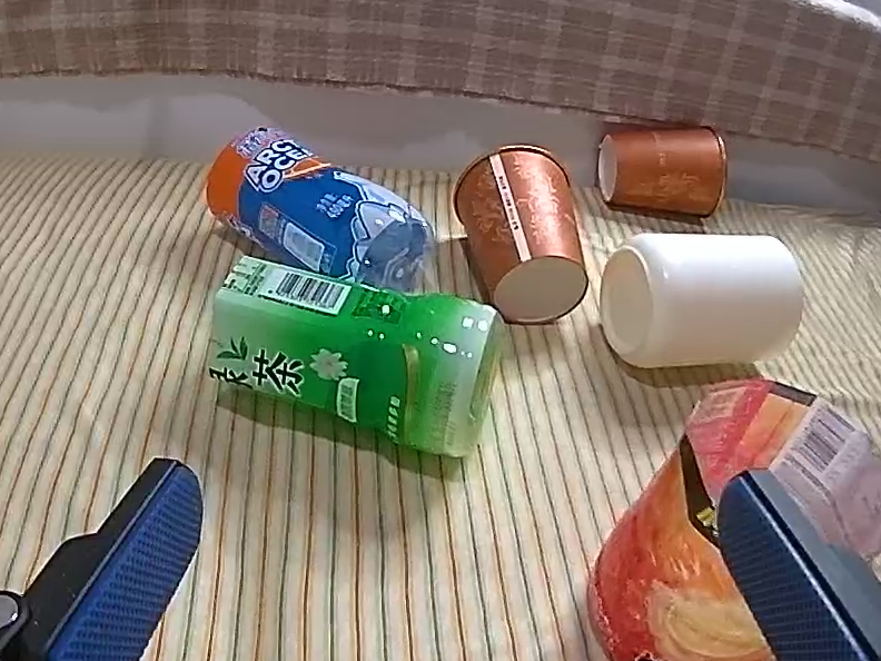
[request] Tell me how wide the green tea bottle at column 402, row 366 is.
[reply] 54 mm
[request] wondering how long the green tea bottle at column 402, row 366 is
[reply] 118 mm
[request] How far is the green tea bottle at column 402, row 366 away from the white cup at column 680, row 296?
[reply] 145 mm
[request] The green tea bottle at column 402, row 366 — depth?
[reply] 264 mm
